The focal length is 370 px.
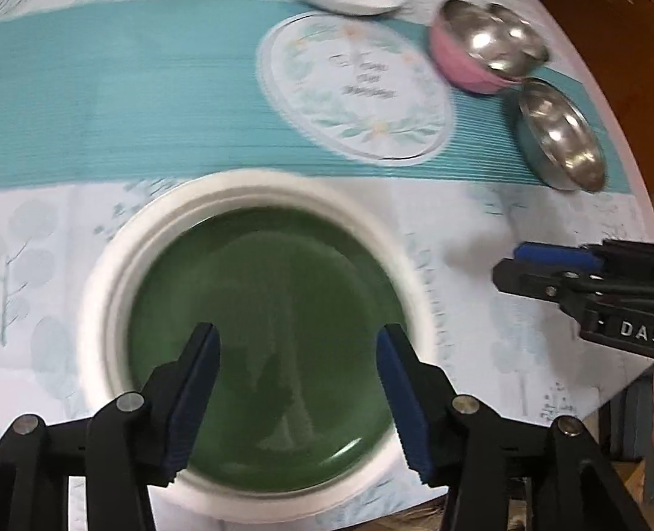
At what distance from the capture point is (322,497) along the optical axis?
0.636ft

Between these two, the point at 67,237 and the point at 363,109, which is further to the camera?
the point at 363,109

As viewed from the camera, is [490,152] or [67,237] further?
[490,152]

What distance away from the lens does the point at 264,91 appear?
0.281 m

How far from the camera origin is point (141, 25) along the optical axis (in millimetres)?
264

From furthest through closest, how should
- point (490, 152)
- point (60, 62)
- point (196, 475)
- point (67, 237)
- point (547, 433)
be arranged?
point (490, 152), point (60, 62), point (67, 237), point (196, 475), point (547, 433)

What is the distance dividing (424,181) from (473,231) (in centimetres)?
6.2

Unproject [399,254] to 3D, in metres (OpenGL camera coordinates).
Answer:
(0.050, 0.007, -0.252)

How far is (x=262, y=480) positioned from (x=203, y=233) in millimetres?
156

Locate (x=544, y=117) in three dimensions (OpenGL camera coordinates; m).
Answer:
(0.273, 0.174, -0.373)

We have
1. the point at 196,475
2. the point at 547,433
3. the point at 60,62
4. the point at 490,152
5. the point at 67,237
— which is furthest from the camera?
the point at 490,152

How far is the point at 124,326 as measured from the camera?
19.2 cm

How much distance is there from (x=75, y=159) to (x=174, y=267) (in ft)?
0.393

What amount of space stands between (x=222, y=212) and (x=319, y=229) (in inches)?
2.55

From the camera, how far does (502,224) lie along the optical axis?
12.59 inches

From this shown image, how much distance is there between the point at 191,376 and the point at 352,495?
0.169m

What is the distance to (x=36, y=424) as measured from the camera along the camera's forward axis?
0.194ft

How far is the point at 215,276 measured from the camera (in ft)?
0.721

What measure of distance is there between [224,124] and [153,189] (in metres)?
0.076

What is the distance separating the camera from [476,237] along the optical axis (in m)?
0.304

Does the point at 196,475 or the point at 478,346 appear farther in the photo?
the point at 478,346

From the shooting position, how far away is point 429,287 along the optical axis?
275 mm

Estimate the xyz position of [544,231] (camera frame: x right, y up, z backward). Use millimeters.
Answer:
(229, 31, -339)
